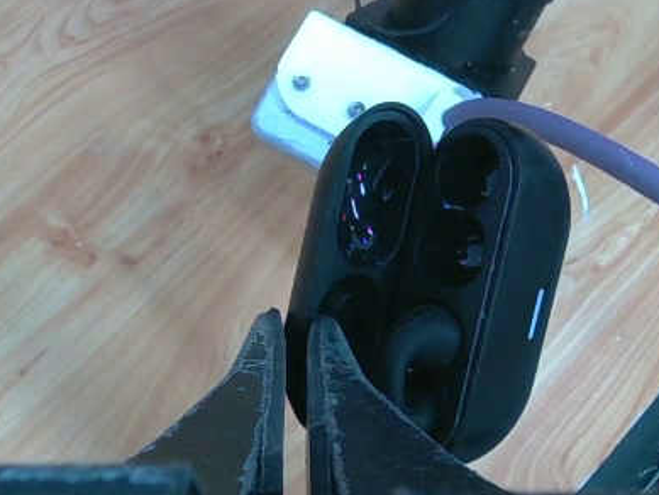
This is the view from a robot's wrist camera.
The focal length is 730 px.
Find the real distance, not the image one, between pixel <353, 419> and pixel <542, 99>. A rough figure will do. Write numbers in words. thirty-nine centimetres
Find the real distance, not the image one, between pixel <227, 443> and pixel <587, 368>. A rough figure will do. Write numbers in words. thirty-seven centimetres
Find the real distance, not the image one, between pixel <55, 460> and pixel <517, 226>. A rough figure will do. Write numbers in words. thirty centimetres
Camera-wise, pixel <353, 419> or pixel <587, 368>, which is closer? pixel <353, 419>
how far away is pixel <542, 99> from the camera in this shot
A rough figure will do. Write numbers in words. forty-four centimetres
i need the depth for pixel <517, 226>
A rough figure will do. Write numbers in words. thirteen centimetres
